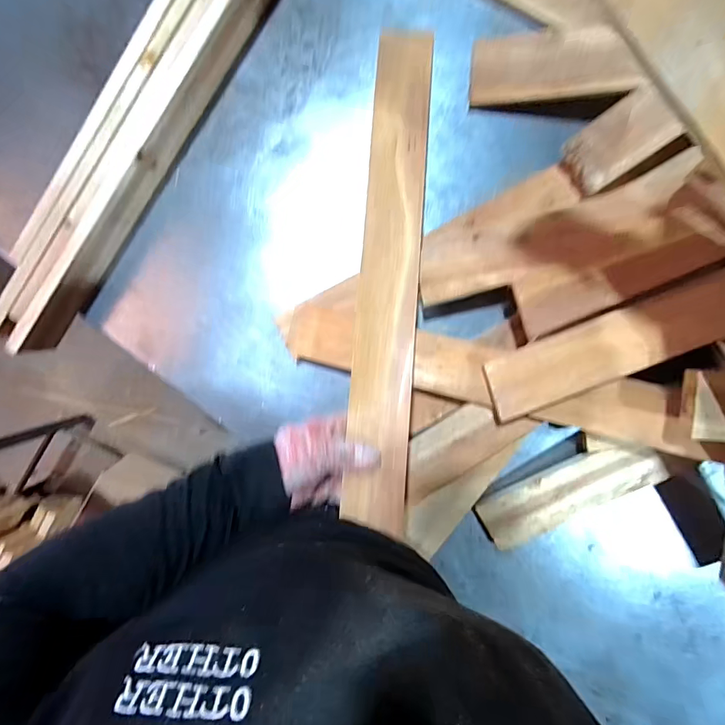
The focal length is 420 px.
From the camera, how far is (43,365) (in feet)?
4.428

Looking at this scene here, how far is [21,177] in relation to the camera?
1.638 ft

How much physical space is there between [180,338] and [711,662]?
74.1cm

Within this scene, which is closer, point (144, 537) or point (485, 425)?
point (144, 537)

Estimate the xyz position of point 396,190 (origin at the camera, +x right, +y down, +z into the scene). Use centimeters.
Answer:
(3.5, -17.6, 42.7)

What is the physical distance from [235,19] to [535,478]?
594mm

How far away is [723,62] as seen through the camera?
19.9 cm

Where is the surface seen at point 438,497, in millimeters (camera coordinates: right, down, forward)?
(86, 153, 473)

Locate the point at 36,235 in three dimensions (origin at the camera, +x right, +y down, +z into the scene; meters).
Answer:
(-0.344, -0.134, 0.441)

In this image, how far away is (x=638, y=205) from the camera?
0.404 metres

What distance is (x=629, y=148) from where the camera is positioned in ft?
1.360

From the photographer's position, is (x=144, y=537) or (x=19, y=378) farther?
(x=19, y=378)

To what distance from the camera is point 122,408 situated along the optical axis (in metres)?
1.268

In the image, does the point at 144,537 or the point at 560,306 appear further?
the point at 560,306

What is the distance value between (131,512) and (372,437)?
0.206 meters

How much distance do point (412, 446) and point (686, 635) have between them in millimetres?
403

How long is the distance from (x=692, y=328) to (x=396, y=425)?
28.4 cm

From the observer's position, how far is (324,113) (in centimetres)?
47.6

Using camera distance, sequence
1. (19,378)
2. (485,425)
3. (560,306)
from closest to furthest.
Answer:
(560,306) → (485,425) → (19,378)

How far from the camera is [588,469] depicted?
466 millimetres

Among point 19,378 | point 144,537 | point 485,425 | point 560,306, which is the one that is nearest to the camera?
point 144,537

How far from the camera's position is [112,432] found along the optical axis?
1278mm

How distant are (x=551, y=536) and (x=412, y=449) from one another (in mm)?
202
